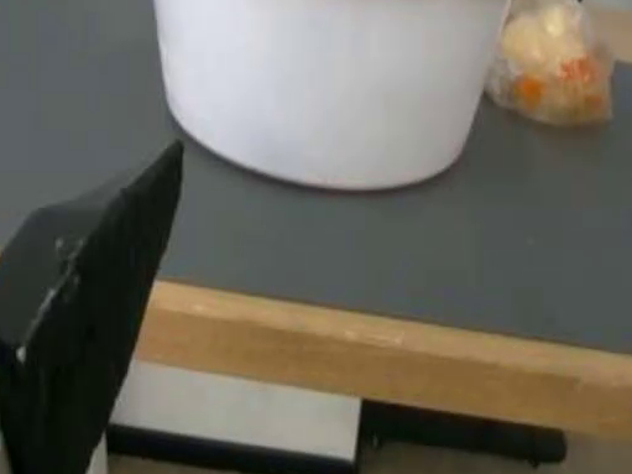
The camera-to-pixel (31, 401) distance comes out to 8.3 cm.
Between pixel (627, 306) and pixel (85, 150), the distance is 29.1 cm.
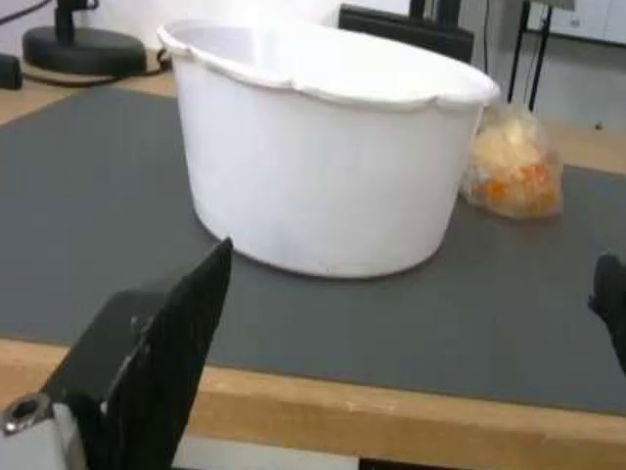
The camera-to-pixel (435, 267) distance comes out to 34.3 cm.
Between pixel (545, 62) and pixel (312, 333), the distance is 300.0 cm.
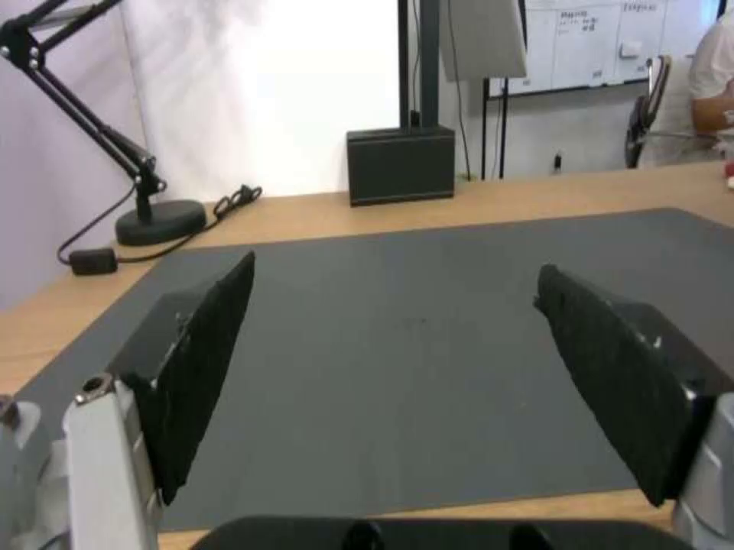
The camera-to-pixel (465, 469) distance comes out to 23.9 cm.
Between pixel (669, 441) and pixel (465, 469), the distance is 17.4 cm.
